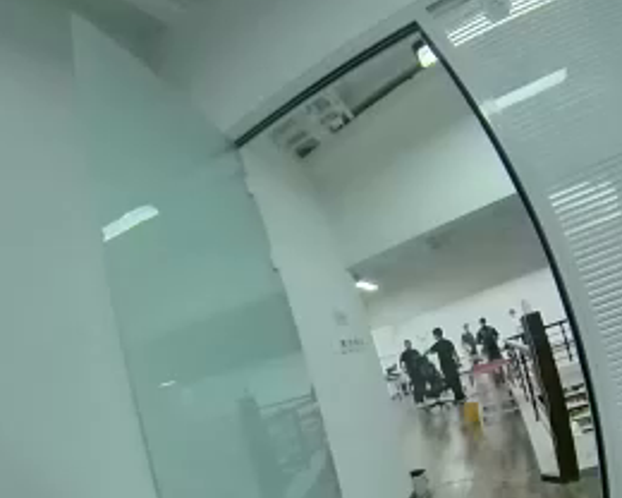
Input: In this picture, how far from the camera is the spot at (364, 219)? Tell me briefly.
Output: Around 3.15 m.
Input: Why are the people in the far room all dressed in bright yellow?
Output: They aren't in bright yellow; the people in the far room are wearing dark clothes.
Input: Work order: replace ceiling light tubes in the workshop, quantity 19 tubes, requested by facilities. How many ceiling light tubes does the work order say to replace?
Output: The work order says to replace 19 tubes.
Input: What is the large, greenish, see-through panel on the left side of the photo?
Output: It is a glass panel that looks like an open door.
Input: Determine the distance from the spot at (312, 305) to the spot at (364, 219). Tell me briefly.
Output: About 1.24 m.
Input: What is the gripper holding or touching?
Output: Nothing; no gripper is in view.
